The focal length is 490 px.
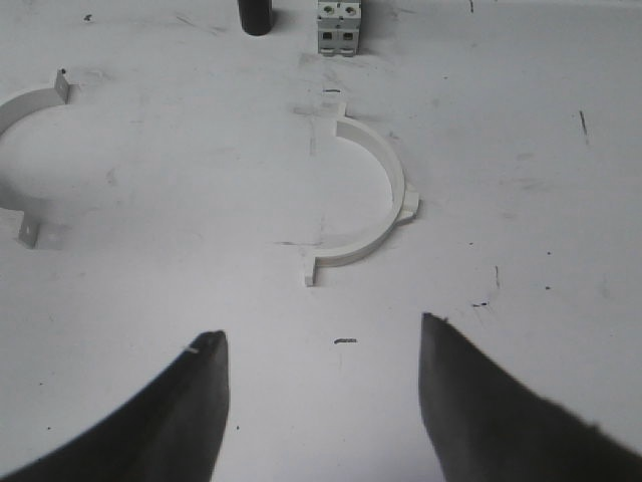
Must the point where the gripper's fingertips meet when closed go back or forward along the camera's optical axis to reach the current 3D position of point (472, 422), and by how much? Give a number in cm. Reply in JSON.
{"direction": "back", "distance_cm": 3.3}

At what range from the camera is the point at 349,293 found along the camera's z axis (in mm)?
351

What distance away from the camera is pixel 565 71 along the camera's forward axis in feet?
1.427

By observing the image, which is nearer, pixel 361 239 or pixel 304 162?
pixel 361 239

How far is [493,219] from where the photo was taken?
14.77 inches

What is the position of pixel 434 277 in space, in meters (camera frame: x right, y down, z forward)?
(0.084, 0.035, 0.356)

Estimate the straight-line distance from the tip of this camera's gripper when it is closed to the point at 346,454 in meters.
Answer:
0.219

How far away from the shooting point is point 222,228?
37.2 centimetres

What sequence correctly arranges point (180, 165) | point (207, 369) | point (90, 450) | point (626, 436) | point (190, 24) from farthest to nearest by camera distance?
1. point (190, 24)
2. point (180, 165)
3. point (626, 436)
4. point (207, 369)
5. point (90, 450)

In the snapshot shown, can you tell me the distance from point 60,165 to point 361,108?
0.246m

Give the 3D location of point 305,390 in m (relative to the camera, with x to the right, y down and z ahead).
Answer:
(-0.008, 0.105, 0.323)

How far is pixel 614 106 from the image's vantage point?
0.419 meters

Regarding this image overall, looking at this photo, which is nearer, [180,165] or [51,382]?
[51,382]

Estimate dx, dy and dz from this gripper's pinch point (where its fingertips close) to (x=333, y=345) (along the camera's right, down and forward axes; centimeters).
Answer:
(0.7, 4.7, 21.9)

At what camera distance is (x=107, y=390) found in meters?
0.323

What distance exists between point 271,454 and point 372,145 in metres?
0.235

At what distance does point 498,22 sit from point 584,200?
0.618ft

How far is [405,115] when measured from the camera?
415mm

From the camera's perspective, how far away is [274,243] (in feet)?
1.205

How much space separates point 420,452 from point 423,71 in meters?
0.305

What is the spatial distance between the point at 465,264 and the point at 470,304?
3.0cm

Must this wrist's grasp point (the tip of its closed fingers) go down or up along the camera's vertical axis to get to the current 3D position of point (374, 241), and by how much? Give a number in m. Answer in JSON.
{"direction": "up", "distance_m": 0.023}

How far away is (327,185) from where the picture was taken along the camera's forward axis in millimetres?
389

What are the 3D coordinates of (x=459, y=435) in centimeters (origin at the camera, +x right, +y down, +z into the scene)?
(2.6, 3.8, 9.1)

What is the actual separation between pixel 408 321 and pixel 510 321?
7.0 cm

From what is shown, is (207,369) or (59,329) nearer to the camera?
(207,369)

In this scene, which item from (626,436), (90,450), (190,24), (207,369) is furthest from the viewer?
(190,24)
